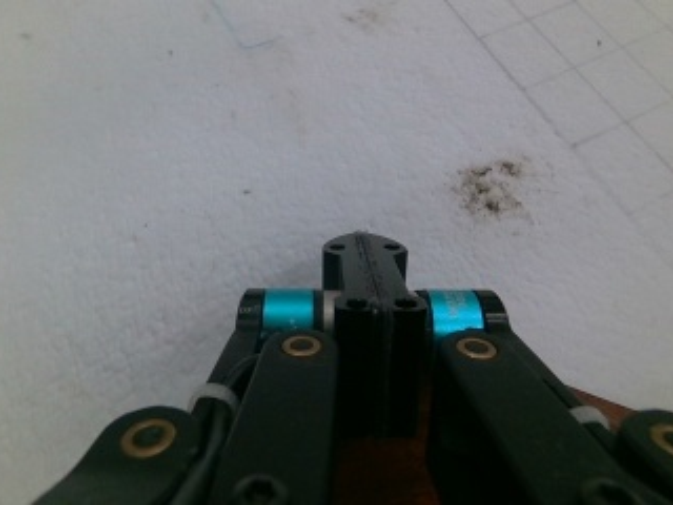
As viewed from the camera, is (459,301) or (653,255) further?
(653,255)

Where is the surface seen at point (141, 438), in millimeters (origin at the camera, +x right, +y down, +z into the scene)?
(-24, 23, 54)

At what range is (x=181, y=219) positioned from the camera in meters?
0.120

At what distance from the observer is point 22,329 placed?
106 millimetres

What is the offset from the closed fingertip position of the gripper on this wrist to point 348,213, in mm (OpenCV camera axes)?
(-1, -18, 9)

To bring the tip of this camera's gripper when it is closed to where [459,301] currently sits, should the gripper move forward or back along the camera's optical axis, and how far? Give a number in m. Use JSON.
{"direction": "back", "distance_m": 0.033}

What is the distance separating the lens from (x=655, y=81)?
0.146 m

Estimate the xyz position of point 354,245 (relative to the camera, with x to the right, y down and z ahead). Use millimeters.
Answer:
(4, -2, 95)

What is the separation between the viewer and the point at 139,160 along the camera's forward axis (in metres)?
0.126

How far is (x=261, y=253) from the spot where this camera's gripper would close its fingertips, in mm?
25

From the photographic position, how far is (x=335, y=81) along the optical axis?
0.462 ft

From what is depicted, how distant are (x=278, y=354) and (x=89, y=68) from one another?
0.406ft

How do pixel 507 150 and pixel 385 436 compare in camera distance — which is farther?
pixel 507 150

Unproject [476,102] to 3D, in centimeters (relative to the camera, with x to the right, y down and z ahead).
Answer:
(4.2, -4.5, 14.0)

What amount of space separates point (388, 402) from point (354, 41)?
11.8 cm

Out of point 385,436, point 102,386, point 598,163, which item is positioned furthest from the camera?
point 598,163

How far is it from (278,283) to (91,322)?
0.046m

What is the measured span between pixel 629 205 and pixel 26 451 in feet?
0.527

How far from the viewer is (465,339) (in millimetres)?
71

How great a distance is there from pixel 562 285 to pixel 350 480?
7.3 cm

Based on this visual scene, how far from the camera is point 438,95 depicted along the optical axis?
0.460 ft

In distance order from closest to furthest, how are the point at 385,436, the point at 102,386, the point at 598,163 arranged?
the point at 385,436 → the point at 102,386 → the point at 598,163

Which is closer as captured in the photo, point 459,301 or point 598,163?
point 459,301

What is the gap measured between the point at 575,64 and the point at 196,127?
0.393ft

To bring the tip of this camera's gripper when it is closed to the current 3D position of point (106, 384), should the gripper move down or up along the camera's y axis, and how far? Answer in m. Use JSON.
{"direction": "down", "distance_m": 0.023}

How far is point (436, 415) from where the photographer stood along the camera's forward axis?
0.234 ft

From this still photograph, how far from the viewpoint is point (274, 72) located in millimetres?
141
